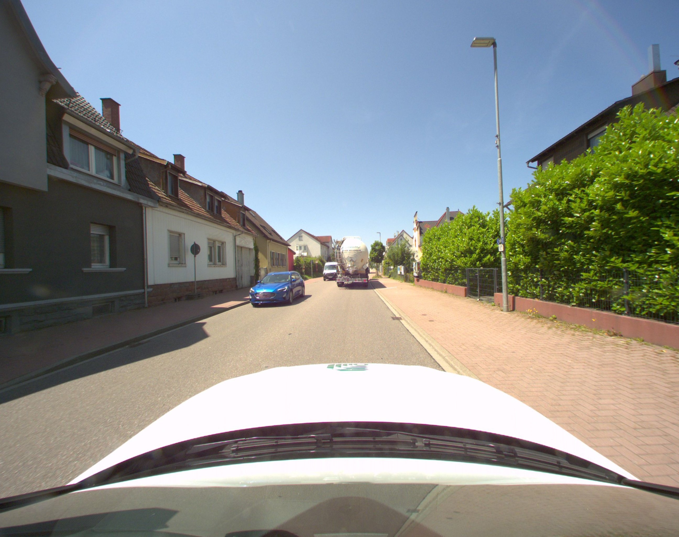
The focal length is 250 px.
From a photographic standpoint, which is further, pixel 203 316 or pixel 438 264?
pixel 438 264

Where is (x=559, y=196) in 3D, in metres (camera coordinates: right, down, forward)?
(4.96, -1.61, 5.86)

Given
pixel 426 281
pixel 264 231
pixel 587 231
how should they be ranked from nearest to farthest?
1. pixel 587 231
2. pixel 426 281
3. pixel 264 231

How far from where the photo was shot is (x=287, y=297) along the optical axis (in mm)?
11374

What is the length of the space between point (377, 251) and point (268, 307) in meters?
25.6

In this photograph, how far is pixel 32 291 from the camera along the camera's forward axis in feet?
22.1

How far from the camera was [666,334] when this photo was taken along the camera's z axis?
3.94 meters

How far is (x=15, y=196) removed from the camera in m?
6.46

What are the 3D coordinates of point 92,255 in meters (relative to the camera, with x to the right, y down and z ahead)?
(-8.33, -0.37, 8.40)

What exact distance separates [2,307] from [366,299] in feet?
36.9

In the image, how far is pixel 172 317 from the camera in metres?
8.55

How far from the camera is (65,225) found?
24.8 feet

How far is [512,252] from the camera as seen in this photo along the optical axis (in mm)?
7941

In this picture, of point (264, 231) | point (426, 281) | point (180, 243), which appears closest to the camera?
point (180, 243)

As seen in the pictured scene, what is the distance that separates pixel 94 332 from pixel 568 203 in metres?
12.0

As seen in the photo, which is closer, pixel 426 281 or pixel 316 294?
pixel 316 294

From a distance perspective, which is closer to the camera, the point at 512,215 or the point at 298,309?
the point at 512,215

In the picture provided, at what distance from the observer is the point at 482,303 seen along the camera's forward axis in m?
9.26

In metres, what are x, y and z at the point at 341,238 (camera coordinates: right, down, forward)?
(-0.20, -2.05, 18.68)

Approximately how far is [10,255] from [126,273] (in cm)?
319

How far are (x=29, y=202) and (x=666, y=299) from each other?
13.9m

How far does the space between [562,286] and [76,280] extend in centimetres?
1362

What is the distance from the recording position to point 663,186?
4.20 m
